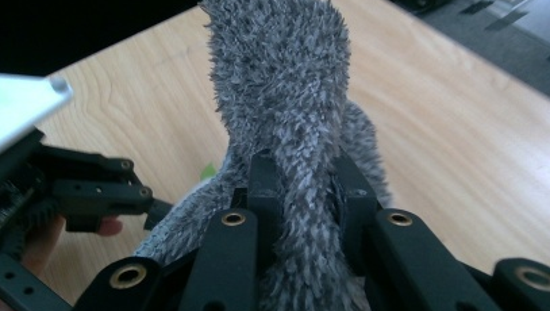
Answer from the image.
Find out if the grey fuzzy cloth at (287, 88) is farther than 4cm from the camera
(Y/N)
Y.
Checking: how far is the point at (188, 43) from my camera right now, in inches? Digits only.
14.3
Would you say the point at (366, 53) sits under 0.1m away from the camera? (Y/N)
N.
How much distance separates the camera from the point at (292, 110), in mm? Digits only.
92
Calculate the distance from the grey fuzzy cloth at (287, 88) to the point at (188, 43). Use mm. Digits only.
312
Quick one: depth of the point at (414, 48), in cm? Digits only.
33.0
